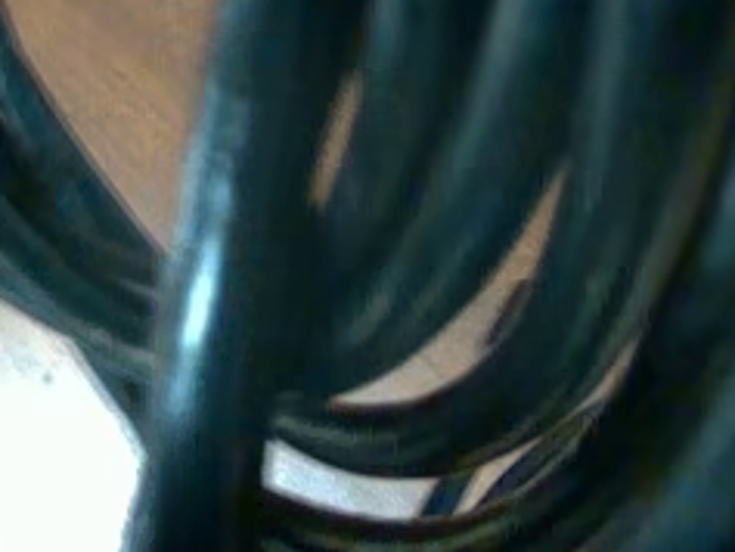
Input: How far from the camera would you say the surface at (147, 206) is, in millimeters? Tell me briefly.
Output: The surface at (147, 206) has a depth from the camera of 414 mm.
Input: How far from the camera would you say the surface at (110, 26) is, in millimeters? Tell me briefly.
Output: The surface at (110, 26) has a depth from the camera of 481 mm.
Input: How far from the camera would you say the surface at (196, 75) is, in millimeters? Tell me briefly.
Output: The surface at (196, 75) has a depth from the camera of 426 mm.
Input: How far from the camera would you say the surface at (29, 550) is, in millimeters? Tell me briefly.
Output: The surface at (29, 550) has a depth from the camera of 381 mm.
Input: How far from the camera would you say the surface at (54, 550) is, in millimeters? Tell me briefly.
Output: The surface at (54, 550) has a depth from the camera of 374 mm.
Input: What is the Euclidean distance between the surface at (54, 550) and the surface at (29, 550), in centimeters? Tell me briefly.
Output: The distance from the surface at (54, 550) to the surface at (29, 550) is 1.5 cm.
